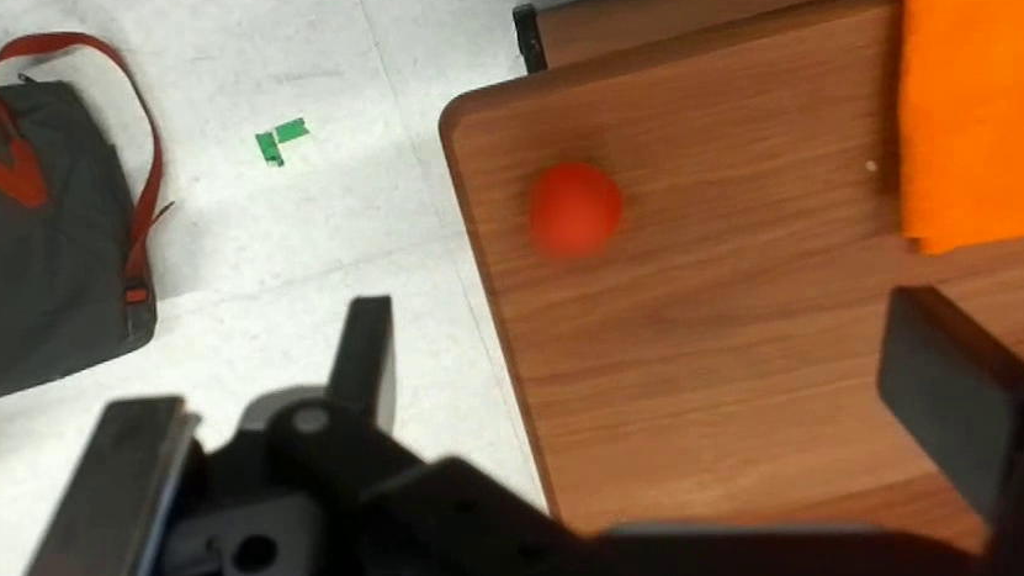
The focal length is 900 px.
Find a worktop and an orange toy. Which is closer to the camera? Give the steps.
Worktop: at (728, 301), depth ≈ 45.0 cm
Orange toy: at (574, 209), depth ≈ 39.7 cm
Compare the depths: 39.7 < 45.0
Closer: orange toy
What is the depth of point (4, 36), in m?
1.12
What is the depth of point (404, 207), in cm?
120.7
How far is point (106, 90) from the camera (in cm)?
114.8
